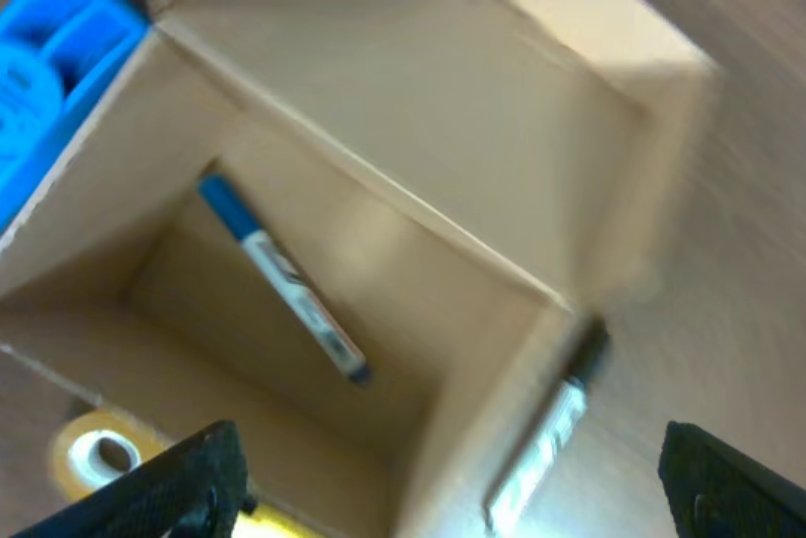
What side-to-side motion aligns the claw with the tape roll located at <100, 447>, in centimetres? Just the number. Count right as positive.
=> -20.0
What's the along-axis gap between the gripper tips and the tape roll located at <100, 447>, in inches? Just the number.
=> 5.1
